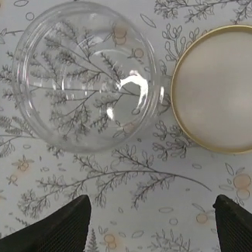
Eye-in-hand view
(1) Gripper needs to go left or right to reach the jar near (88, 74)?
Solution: left
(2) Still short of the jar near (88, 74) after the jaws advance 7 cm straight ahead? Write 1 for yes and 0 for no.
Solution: 1
